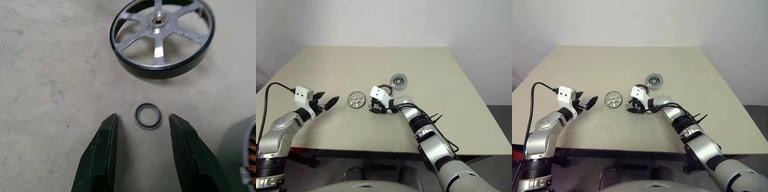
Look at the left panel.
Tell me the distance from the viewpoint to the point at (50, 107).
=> 11.4 centimeters.
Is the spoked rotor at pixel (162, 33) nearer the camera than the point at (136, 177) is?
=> No.
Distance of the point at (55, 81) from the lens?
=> 12.4 centimeters.
